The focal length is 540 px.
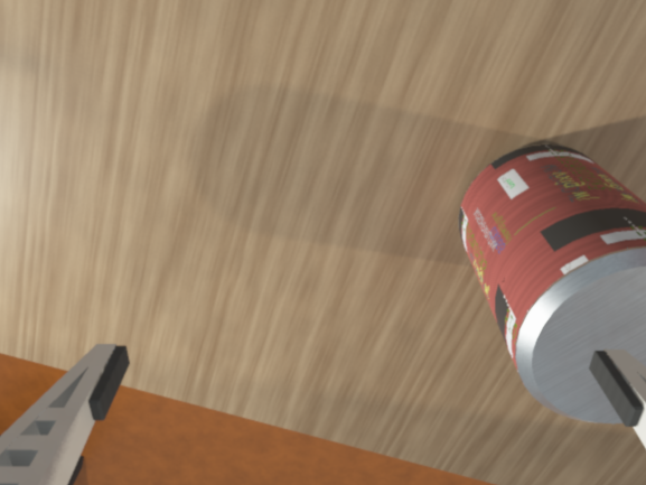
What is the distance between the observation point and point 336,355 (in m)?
0.33

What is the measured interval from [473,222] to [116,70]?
18.0cm

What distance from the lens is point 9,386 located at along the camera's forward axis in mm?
1597

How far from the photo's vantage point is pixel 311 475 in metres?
1.74

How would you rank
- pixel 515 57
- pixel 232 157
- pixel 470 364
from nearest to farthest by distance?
pixel 515 57 → pixel 232 157 → pixel 470 364

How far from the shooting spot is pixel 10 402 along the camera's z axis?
1628mm

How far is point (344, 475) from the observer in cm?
173.2

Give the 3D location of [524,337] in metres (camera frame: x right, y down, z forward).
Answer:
(0.068, 0.032, 0.182)

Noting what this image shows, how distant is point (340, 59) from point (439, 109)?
0.170 ft

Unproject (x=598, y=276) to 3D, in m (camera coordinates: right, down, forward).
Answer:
(0.085, 0.010, 0.167)

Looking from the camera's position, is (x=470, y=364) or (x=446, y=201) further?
(x=470, y=364)

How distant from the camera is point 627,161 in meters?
0.26

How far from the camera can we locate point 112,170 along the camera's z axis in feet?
0.90

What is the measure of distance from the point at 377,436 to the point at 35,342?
0.737 ft

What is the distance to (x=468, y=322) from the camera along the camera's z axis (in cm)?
31.1

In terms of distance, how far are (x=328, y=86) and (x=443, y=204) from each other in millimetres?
84

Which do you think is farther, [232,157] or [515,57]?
[232,157]
